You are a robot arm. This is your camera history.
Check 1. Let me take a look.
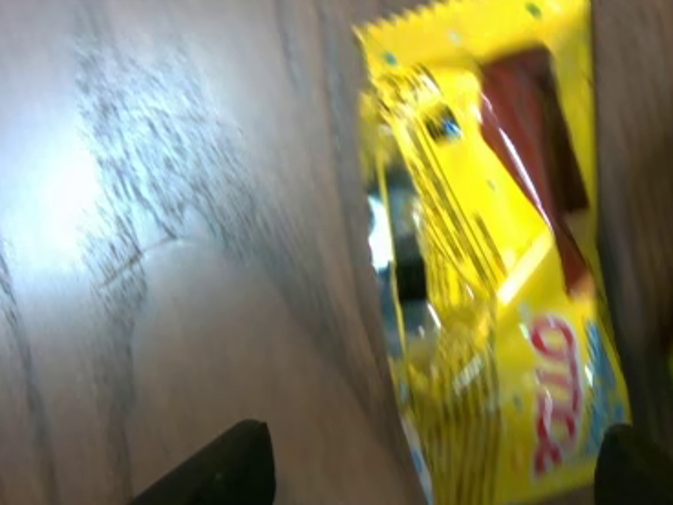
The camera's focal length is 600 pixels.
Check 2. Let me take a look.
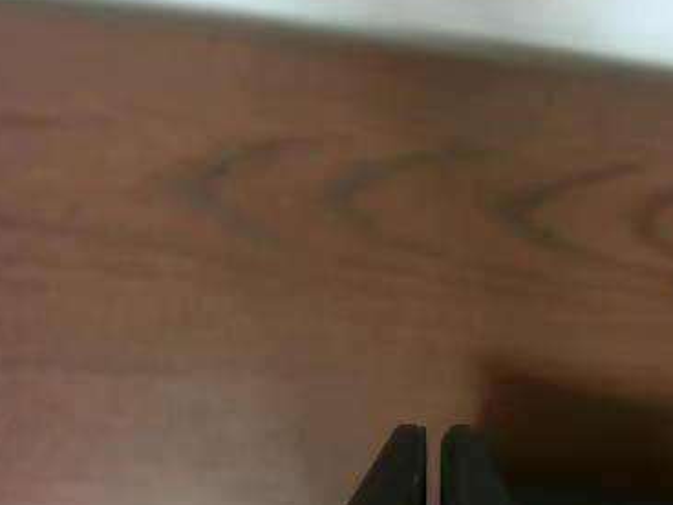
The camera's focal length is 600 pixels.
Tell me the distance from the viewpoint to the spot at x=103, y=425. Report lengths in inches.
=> Estimated at 13.6 inches.
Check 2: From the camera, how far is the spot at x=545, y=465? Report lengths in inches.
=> The depth is 13.6 inches.
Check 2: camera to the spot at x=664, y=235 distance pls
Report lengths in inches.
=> Its depth is about 14.5 inches.
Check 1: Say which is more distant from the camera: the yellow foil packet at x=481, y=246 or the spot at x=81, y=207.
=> The spot at x=81, y=207 is the more distant one.
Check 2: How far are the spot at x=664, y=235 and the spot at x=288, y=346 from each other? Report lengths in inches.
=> That's roughly 10.0 inches.
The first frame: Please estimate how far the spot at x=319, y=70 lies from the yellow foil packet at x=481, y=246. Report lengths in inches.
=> Roughly 2.1 inches in a straight line.
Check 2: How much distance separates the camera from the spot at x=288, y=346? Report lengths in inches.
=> Depth: 13.9 inches.
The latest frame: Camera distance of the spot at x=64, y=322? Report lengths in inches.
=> It's roughly 14.0 inches from the lens.
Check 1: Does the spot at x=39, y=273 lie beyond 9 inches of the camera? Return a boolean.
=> False
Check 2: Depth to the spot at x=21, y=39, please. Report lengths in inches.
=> Depth: 15.0 inches.
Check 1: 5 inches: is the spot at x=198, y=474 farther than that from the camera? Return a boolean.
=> False
